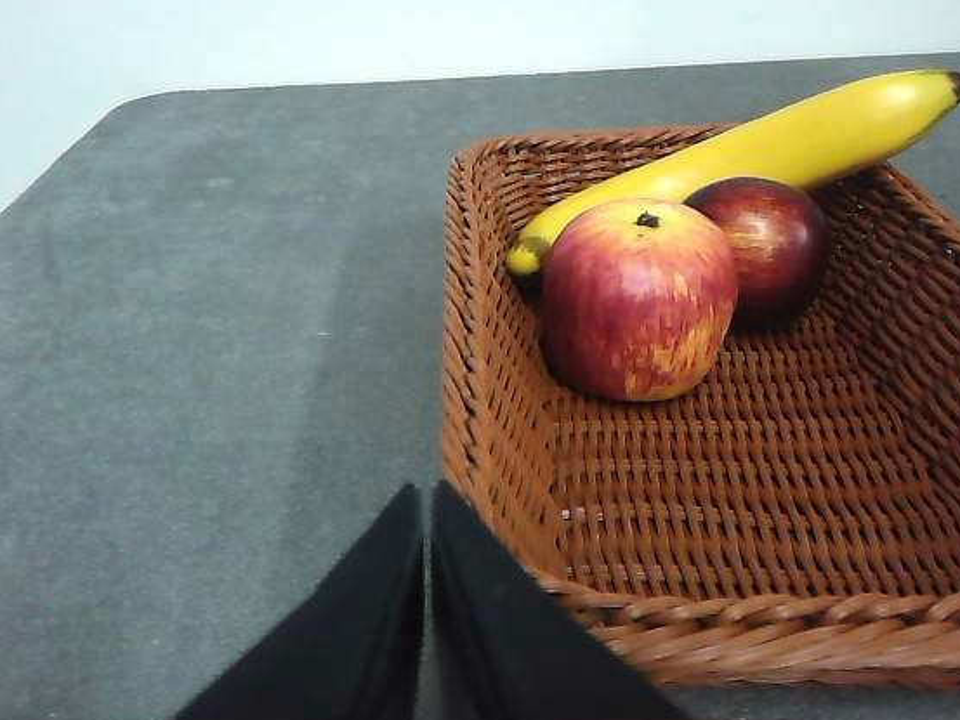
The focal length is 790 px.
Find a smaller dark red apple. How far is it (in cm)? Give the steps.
Pixel: (775, 228)
Opposite edges: (741, 177), (802, 312)
Span in pixels = √((802 - 741)² + (312 - 177)²) = 148 px
Physical span ≈ 5.9 cm
Depth = focal length × physical span / span in pixels = 790 × 5.9 / 148 = 31.5 cm
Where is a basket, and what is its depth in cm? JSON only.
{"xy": [756, 528], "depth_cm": 25.2}
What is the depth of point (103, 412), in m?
0.332
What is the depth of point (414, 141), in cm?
58.2
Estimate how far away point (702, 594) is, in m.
0.233
